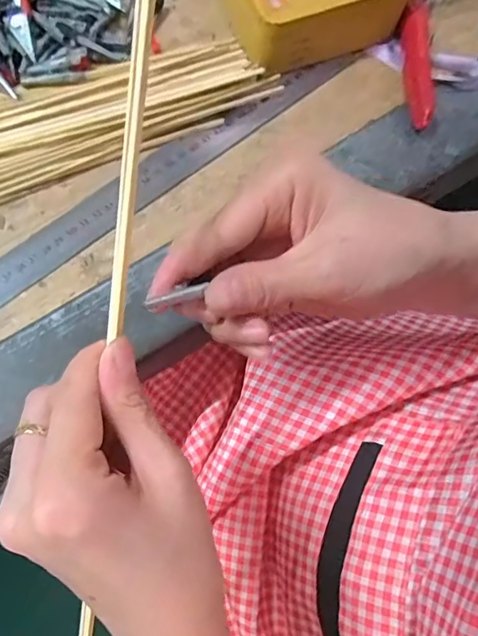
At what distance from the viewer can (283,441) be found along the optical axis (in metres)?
0.313

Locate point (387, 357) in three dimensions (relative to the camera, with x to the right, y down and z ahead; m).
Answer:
(0.090, 0.035, 0.338)

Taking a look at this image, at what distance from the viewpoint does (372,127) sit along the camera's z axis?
14.82 inches

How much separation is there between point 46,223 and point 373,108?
232 millimetres

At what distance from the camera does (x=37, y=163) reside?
0.340 meters

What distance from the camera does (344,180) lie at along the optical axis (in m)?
0.234

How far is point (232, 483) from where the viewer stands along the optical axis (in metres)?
0.320

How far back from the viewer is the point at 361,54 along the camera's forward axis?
403mm

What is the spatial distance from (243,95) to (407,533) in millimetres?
292

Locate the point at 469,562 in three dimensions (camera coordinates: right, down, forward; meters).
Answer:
(0.101, 0.116, 0.223)

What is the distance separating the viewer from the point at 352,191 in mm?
232

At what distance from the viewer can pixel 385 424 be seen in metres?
0.337

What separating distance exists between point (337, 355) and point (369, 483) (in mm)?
86

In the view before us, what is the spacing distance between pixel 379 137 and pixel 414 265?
0.171 meters

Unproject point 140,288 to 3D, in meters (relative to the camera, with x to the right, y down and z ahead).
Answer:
(-0.065, -0.011, 0.315)

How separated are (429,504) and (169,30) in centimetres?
36.2

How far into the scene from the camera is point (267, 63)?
37.8 cm

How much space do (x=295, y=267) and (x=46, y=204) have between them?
0.193 m
